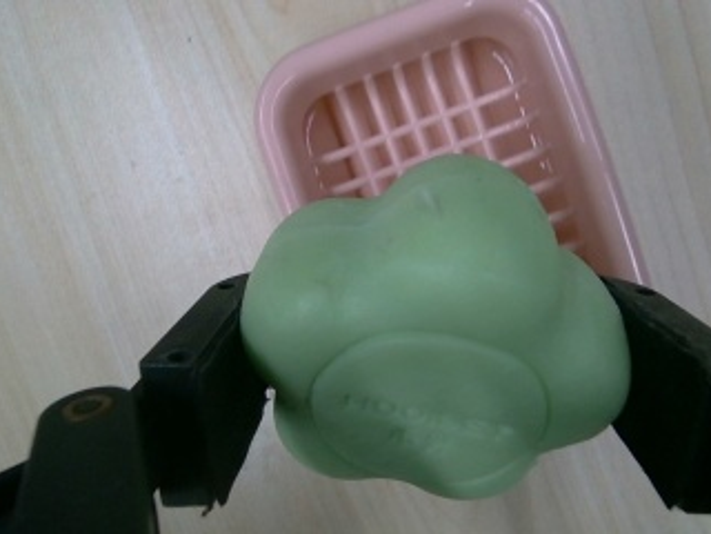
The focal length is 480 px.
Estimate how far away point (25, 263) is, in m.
0.169
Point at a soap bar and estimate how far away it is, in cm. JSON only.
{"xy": [434, 334], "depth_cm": 6.5}
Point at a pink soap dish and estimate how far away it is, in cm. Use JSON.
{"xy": [447, 78], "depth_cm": 14.5}
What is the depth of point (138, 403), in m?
0.066
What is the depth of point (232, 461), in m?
0.076
